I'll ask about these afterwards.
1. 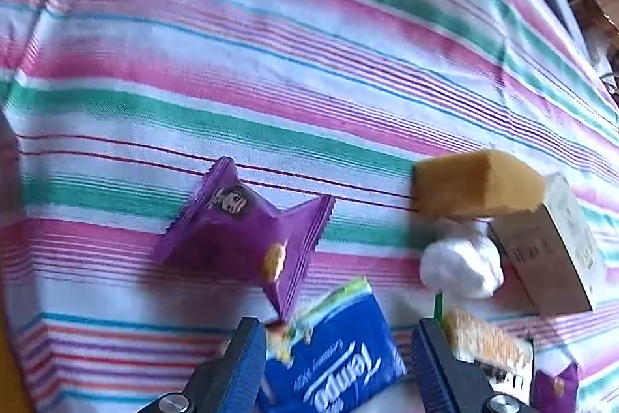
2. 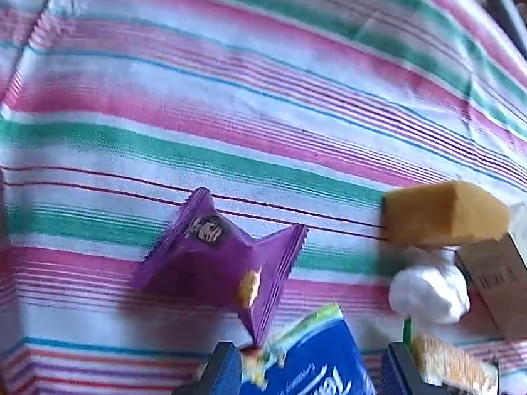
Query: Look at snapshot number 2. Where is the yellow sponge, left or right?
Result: Right
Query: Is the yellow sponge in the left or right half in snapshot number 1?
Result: Right
